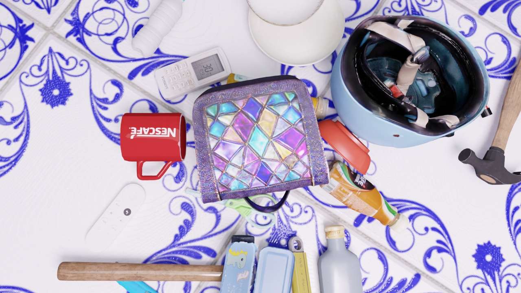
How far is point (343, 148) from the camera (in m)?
0.62
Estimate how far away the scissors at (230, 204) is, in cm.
67.1
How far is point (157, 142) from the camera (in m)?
0.61
